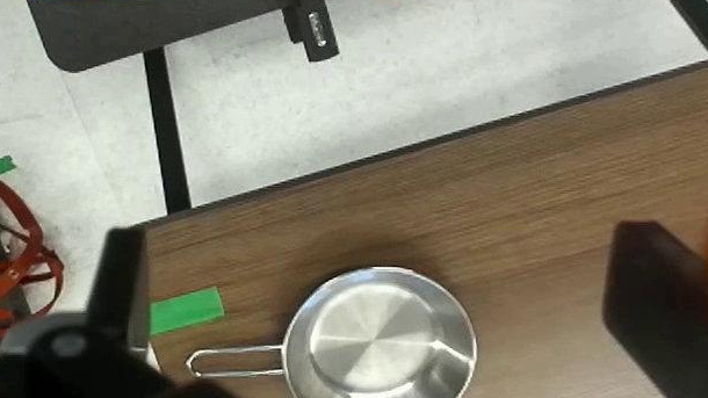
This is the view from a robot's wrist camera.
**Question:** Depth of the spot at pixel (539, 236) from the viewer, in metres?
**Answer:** Approximately 0.636 metres.

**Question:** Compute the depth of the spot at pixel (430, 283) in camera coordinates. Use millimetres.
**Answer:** Approximately 617 millimetres.

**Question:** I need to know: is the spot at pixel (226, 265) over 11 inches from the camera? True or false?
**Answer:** True.

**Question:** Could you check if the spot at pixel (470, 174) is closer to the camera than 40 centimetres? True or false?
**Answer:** False.

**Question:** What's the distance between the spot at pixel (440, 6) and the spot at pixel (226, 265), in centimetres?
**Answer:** Approximately 78.8 centimetres.

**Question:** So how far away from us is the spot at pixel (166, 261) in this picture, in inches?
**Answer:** Approximately 23.8 inches.

